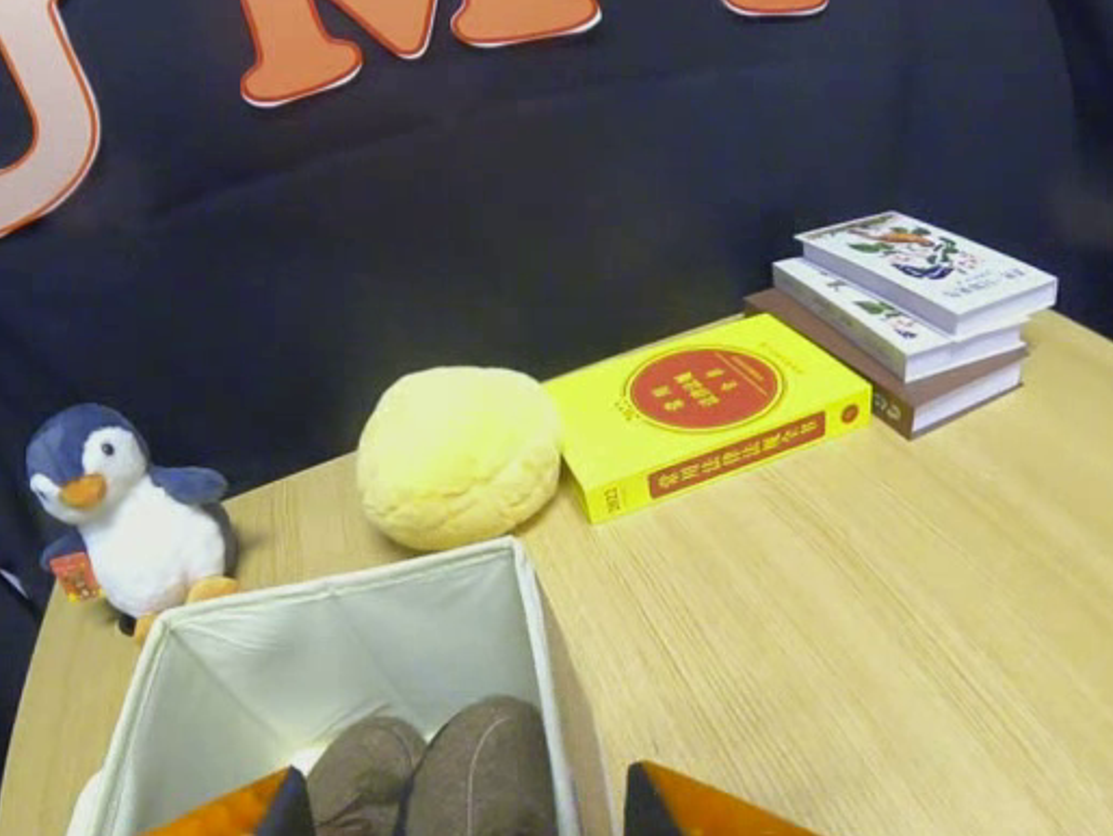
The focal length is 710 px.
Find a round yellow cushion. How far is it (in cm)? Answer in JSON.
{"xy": [460, 458], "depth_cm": 49.9}
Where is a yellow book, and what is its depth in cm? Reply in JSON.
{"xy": [711, 408], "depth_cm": 56.2}
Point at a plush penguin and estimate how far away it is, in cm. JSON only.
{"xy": [135, 518], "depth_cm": 52.7}
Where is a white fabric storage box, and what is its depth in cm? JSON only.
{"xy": [276, 672], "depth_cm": 36.0}
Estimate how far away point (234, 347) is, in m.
0.73
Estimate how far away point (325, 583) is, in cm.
32.2
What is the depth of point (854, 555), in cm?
43.7
